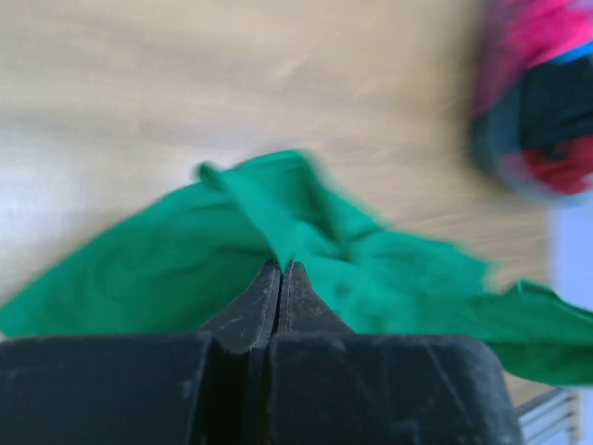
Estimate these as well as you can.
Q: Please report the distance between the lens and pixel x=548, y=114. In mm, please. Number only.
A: 452
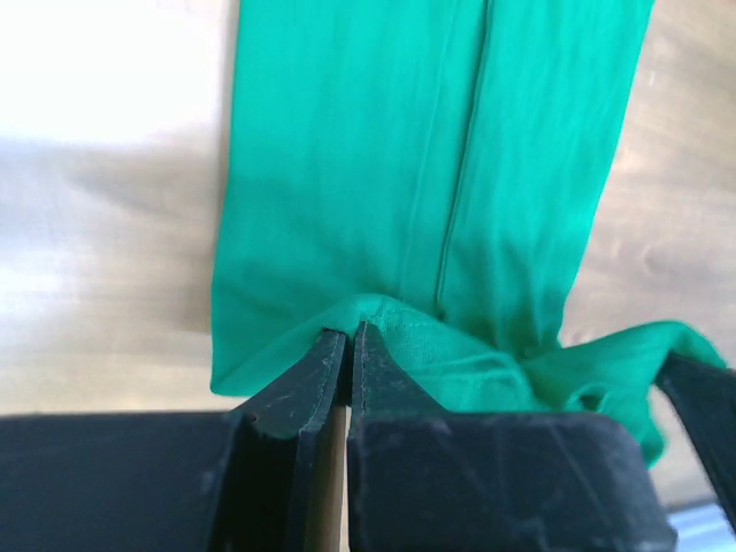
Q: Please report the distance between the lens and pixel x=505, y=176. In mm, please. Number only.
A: 270
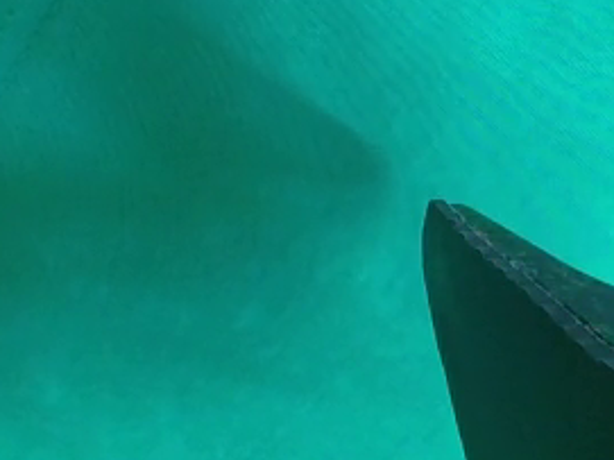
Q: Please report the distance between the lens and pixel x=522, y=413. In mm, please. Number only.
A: 113
